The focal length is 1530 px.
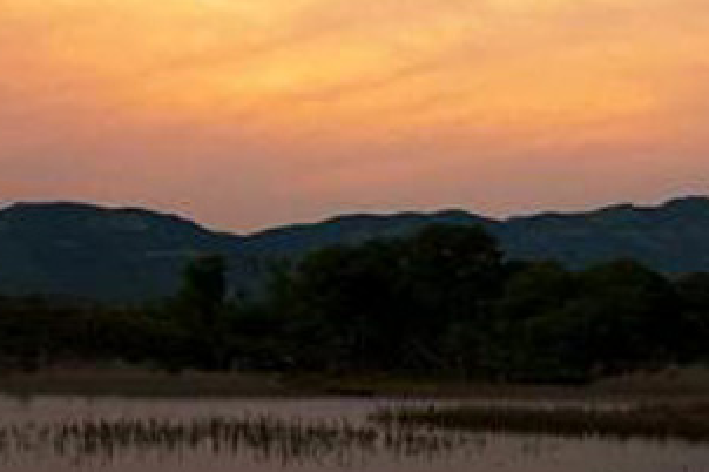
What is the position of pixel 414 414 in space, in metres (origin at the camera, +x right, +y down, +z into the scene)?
(2.45, 7.31, 62.44)

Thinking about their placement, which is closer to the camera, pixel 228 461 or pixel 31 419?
pixel 228 461

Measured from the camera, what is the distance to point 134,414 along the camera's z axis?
2407 inches

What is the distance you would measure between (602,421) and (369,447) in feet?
46.8

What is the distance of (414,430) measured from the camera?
53411 mm

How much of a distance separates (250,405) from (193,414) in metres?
9.28

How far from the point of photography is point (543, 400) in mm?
77149

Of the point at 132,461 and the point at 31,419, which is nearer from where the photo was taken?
the point at 132,461

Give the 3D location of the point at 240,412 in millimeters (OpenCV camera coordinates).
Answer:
(-4720, 7348, 64201)

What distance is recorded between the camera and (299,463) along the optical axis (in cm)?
4195

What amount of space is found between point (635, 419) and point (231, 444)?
60.9ft

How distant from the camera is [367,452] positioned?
44.8 metres

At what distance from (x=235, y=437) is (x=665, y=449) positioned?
13.5 m

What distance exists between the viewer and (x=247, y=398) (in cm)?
7752

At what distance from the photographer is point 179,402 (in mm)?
71091

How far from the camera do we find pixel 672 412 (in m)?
63.4

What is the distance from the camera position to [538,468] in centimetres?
4088

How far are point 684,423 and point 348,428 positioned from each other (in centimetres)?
1264

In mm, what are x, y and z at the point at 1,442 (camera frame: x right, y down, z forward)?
(-10490, 6164, 46495)

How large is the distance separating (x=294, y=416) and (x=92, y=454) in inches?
684
